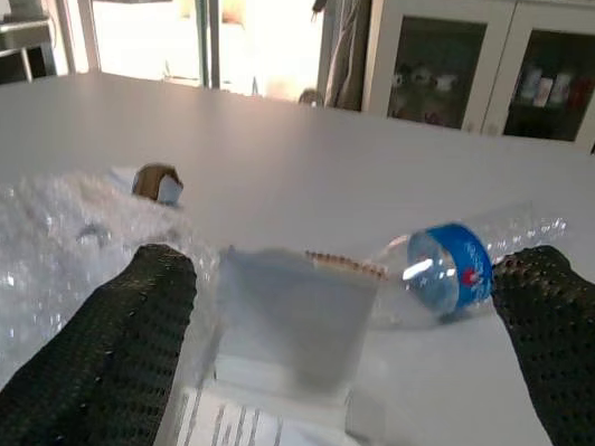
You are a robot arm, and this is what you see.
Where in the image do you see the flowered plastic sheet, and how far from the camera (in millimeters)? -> Flowered plastic sheet not found
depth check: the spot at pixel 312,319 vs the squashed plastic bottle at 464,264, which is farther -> The squashed plastic bottle at 464,264
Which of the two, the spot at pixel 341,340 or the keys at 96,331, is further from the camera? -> Not in this picture
